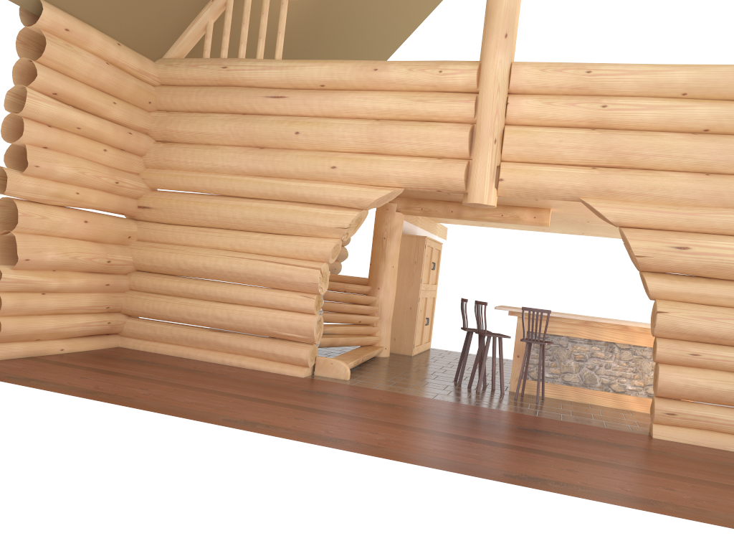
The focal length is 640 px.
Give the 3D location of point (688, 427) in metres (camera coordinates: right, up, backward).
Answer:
(3.80, -1.80, -7.51)

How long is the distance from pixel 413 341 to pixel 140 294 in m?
5.41

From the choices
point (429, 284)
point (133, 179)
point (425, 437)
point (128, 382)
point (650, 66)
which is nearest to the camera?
point (425, 437)

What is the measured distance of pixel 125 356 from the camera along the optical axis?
8.89m

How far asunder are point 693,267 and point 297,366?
206 inches

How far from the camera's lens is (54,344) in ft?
27.8

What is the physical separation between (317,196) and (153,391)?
3.50m

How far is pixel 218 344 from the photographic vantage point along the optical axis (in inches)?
365

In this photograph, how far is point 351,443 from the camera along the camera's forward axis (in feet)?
18.9

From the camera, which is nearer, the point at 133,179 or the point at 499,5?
the point at 499,5

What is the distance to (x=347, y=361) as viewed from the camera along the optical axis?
9470mm

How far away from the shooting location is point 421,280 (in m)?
12.7

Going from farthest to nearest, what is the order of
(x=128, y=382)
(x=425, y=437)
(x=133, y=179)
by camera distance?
1. (x=133, y=179)
2. (x=128, y=382)
3. (x=425, y=437)

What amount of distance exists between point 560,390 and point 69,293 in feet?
23.5

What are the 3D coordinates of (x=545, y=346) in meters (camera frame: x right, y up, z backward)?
(2.58, -1.03, -9.21)

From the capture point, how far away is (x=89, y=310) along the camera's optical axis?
9077 mm

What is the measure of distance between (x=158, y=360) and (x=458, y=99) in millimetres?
5448

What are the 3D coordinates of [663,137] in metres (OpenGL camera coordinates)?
(3.57, 1.66, -7.65)

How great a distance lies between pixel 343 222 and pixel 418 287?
13.7 feet

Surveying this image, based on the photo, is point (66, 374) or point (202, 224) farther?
point (202, 224)

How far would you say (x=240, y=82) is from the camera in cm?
943

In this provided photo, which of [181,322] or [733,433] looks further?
[181,322]

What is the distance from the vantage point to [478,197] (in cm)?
815
